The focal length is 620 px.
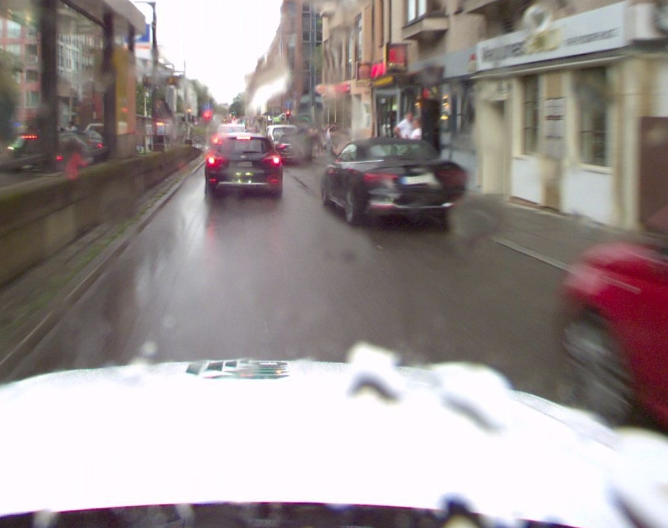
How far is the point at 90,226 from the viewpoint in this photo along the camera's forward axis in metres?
8.45

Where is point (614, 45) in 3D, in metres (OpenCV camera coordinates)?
(4.00, -3.16, 9.30)

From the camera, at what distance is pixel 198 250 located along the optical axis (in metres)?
7.85

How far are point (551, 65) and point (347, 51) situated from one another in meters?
21.2

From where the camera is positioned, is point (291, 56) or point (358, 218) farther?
point (291, 56)

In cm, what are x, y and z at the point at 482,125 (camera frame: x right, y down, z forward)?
(322, -308, 1419)

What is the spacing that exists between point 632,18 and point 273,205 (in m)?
7.01

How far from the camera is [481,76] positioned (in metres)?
13.7

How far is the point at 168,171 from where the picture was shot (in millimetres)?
17935

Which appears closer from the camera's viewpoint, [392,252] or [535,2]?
[392,252]

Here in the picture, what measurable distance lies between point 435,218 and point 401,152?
111 centimetres

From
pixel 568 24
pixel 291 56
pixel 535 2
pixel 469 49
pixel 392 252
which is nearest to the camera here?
pixel 392 252

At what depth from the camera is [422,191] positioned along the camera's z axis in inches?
382

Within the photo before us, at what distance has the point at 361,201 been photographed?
9.70 m

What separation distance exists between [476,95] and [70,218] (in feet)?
33.9

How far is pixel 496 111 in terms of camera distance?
14.1 m

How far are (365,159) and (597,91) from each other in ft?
12.6

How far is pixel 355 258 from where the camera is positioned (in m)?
7.67

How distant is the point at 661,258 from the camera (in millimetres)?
3129

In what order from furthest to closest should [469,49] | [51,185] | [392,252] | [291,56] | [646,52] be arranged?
[291,56] → [469,49] → [646,52] → [392,252] → [51,185]

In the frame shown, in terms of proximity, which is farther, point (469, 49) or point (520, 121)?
point (469, 49)

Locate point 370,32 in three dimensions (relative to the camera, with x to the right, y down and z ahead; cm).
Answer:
(149, -925, 2454)

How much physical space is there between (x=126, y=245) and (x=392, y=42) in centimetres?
1623
